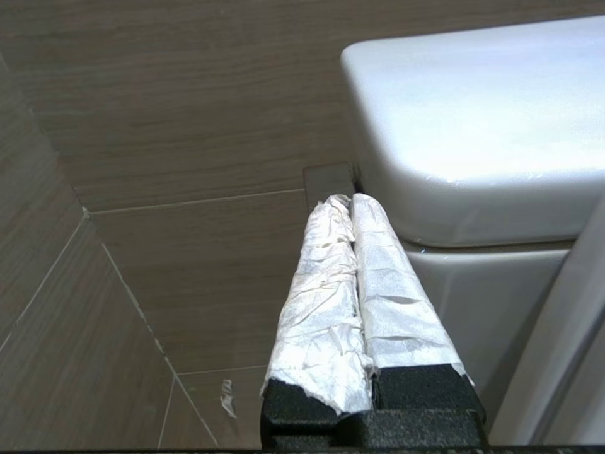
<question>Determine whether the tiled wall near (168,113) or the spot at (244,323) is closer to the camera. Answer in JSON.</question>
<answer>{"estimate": "tiled wall near (168,113)"}</answer>
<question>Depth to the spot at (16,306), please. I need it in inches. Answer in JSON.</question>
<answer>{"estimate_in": 13.2}</answer>
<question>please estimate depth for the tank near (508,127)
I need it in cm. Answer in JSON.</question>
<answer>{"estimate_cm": 15.2}</answer>
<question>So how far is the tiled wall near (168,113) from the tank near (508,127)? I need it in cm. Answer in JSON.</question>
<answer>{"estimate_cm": 30.9}</answer>
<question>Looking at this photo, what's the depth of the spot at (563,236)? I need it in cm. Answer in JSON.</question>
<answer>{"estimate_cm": 13.7}</answer>
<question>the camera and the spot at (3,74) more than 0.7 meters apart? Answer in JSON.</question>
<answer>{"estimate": false}</answer>
